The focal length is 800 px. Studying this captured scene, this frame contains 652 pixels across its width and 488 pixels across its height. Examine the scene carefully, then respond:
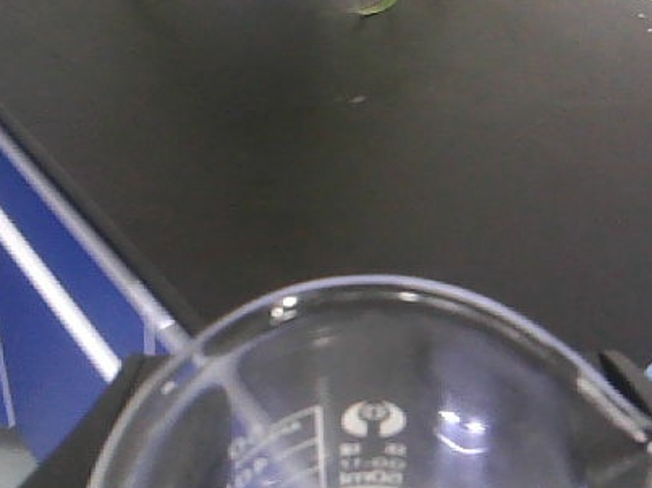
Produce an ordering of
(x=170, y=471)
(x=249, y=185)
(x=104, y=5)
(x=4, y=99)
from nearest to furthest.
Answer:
(x=170, y=471), (x=249, y=185), (x=4, y=99), (x=104, y=5)

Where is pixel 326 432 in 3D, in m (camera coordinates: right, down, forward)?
(0.000, 0.027, 0.119)

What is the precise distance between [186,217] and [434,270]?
0.172 m

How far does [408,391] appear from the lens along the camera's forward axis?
0.118 meters

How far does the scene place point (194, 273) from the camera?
51.4 centimetres

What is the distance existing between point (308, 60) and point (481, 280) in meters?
0.317

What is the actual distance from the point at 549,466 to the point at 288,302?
0.042 metres

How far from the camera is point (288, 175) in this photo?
23.83 inches

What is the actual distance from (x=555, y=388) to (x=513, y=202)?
518 mm

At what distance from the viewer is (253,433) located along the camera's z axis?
0.117 metres

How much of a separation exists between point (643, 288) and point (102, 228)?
36.7cm

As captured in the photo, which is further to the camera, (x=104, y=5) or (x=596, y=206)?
(x=104, y=5)

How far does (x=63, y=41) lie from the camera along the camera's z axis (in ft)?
2.384

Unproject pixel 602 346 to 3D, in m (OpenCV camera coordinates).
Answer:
(0.172, 0.064, 0.498)

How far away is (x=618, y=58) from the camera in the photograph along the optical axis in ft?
2.727

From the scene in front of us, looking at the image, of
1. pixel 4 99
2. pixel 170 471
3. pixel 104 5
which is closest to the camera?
pixel 170 471

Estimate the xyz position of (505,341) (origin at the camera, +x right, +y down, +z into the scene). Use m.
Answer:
(0.025, 0.014, 0.112)

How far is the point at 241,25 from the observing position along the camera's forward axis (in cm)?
79.1

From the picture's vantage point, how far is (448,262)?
0.548 m

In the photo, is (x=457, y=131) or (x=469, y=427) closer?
(x=469, y=427)

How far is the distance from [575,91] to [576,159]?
0.128 meters

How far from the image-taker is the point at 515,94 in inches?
29.38
